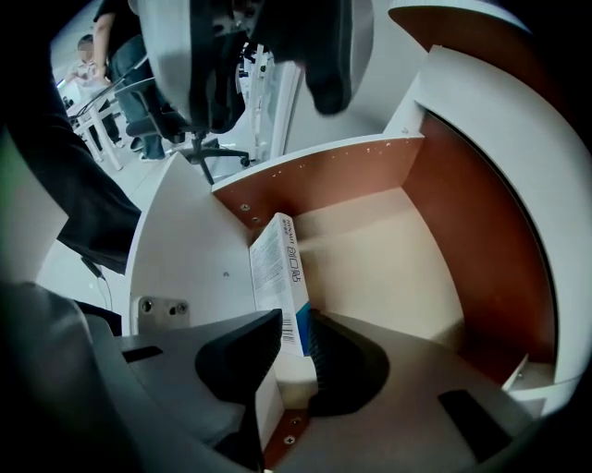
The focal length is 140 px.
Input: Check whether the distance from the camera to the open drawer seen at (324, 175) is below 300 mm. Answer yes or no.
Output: Yes
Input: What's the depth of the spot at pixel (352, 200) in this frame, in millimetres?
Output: 204 mm
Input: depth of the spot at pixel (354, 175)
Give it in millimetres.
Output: 164 mm
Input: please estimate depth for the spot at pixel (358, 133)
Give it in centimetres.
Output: 29.3 cm
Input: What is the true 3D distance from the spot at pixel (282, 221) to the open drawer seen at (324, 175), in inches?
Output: 3.0 in
